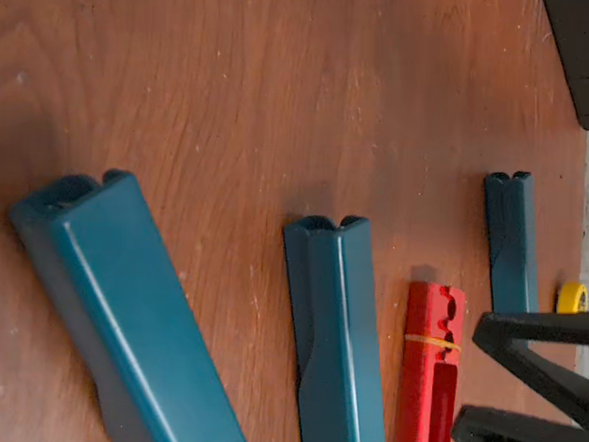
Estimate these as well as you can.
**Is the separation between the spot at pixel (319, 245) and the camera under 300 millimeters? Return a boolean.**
true

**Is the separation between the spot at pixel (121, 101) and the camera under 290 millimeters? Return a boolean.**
true

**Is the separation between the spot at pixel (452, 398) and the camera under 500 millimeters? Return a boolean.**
true

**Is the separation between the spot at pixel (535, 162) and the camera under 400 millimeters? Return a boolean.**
false

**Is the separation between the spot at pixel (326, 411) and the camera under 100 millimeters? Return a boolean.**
false

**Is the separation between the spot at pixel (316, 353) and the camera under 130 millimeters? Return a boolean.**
false

